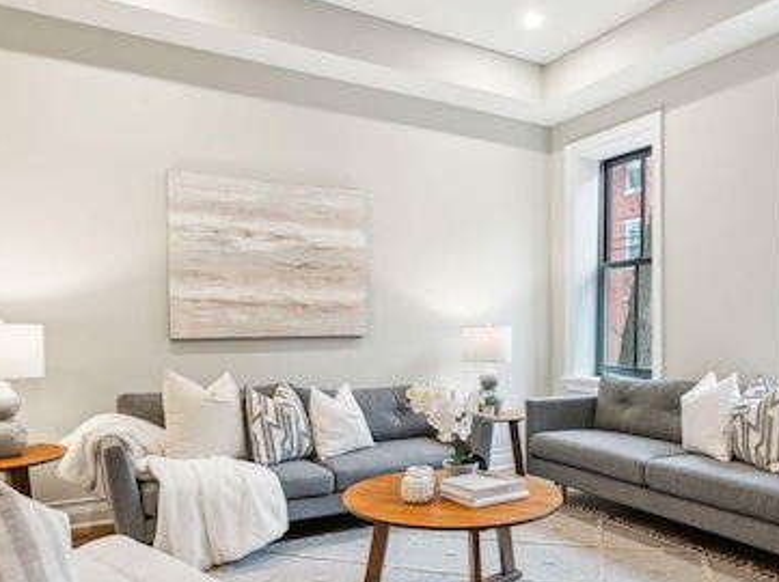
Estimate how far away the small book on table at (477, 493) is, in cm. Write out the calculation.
Edges: (439, 490), (528, 490)
True span ≈ 35.5 cm
Span in the image = 528 − 439 = 89 px
Focal length ≈ 660 px
Depth = focal length × true span / span in the image = 660 × 35.5 / 89 = 263.3 cm
